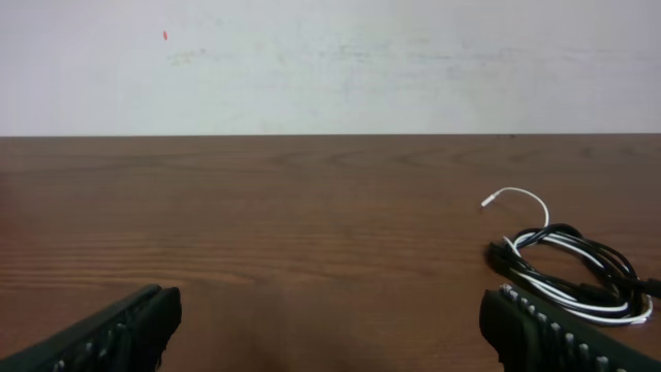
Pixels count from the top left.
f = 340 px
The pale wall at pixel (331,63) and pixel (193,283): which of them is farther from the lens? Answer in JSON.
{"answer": "pale wall at pixel (331,63)"}
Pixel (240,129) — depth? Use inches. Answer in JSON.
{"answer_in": 23.6}
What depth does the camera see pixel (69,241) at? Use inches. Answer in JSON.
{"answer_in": 14.0}
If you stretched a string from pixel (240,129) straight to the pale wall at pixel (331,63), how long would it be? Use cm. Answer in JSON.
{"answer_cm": 19.7}
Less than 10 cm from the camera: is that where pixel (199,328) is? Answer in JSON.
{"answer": false}
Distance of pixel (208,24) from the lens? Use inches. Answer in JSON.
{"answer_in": 20.3}
